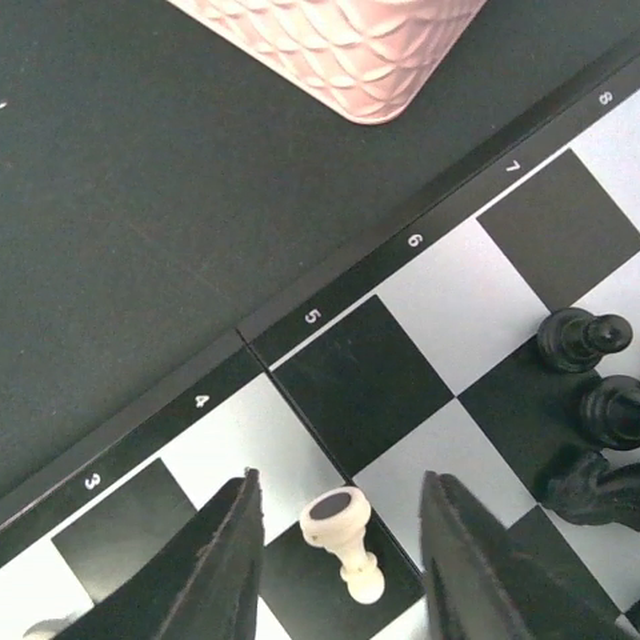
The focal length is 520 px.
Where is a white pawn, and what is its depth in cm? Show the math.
Pixel: (336, 516)
Edge pixels: (331, 491), (349, 593)
Size in pixels = √((349 − 331)² + (593 − 491)²) = 104 px
Actual size ≈ 2.3 cm
Distance from the camera = focal length × actual size ÷ size in pixels = 520 × 2.3 ÷ 104 = 11.5 cm
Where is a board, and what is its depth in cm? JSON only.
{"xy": [392, 367], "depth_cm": 12.6}
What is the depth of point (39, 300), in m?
0.141
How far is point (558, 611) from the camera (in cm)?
5.2
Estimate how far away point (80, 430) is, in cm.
13.8
